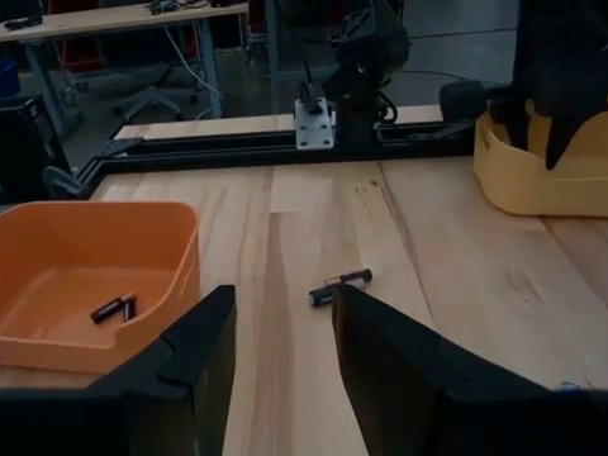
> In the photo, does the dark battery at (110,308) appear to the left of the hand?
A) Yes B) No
A
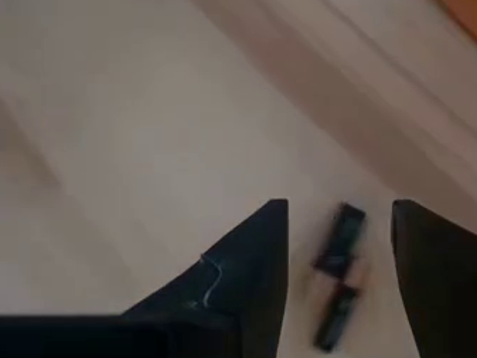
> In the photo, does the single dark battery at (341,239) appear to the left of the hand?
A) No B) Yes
A
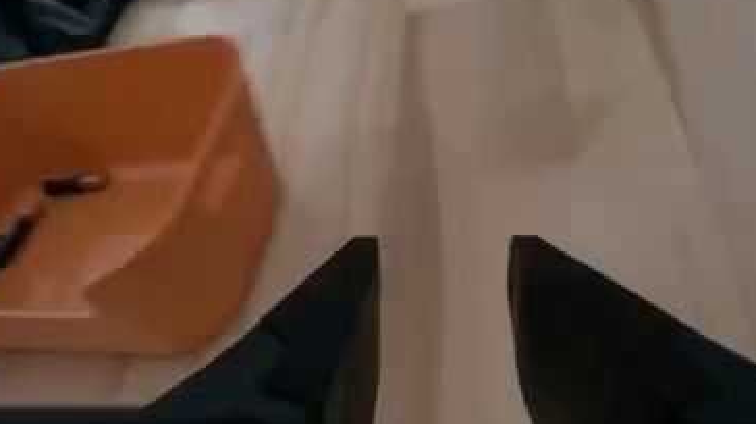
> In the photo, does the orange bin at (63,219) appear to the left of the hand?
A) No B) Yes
B
